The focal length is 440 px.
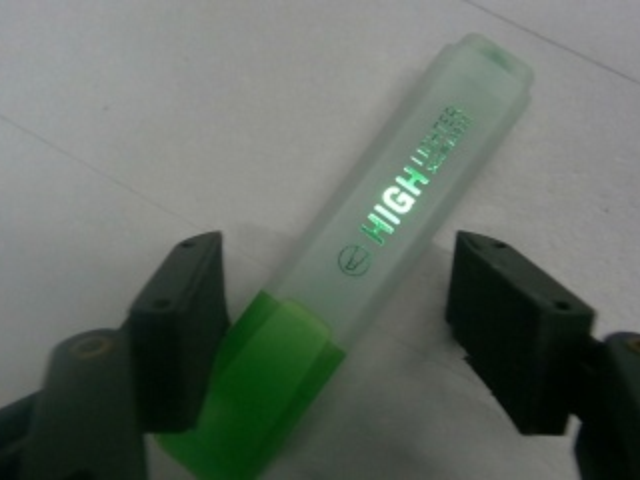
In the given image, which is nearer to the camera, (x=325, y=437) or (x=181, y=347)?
(x=181, y=347)

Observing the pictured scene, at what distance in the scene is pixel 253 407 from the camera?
0.091 m

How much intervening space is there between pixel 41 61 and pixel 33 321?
0.232 feet

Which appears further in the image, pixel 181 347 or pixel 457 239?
pixel 457 239

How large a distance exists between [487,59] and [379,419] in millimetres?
92

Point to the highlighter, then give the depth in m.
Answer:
[377,241], 0.099 m

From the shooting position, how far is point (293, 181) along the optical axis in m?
0.114

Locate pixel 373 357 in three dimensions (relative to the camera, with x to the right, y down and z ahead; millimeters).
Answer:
(13, 29, 108)

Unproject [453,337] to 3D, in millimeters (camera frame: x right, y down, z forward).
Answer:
(33, 24, 109)

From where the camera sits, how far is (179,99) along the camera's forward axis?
0.116 m

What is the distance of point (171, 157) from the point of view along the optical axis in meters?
0.113

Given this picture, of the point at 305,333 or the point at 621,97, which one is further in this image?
the point at 621,97

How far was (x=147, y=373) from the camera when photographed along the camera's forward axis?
0.064 metres

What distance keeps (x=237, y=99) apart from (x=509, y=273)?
0.081 metres

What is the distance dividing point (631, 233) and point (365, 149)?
0.072 m

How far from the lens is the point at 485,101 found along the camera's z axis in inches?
4.17

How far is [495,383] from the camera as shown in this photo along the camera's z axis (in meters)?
0.079

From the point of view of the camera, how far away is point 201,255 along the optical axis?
81 mm
